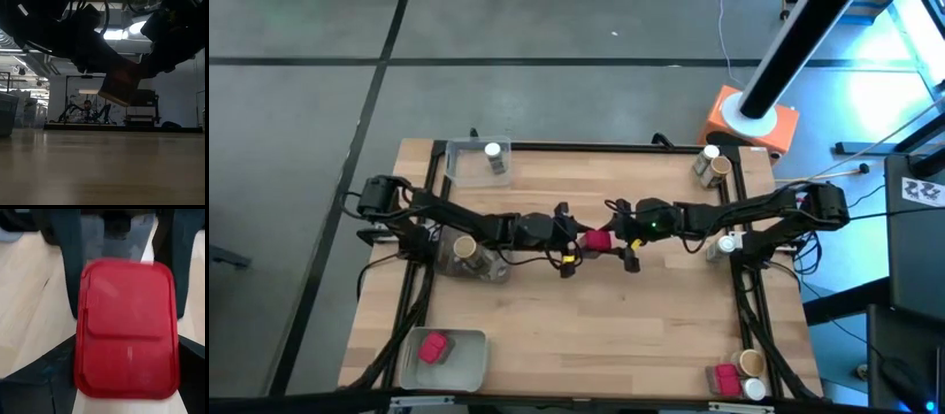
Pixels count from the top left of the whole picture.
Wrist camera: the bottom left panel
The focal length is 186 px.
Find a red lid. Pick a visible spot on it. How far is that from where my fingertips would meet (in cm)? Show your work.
Where the fingertips would meet: at (122, 344), depth ≈ 10.9 cm
Red lid: at (126, 326), depth ≈ 8.0 cm
Forward = object depth − fingertip depth = 8.0 − 10.9 = -2.9 cm
Right of the fingertips ≈ -0.1 cm
Down from the fingertips ≈ -1.3 cm
Total distance = √(forward² + right² + down²) = √((-2.9)² + (-0.1)² + (-1.3)²) = 3.2 cm
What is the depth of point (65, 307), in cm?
28.6
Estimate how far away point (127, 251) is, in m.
0.349
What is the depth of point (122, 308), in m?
0.082
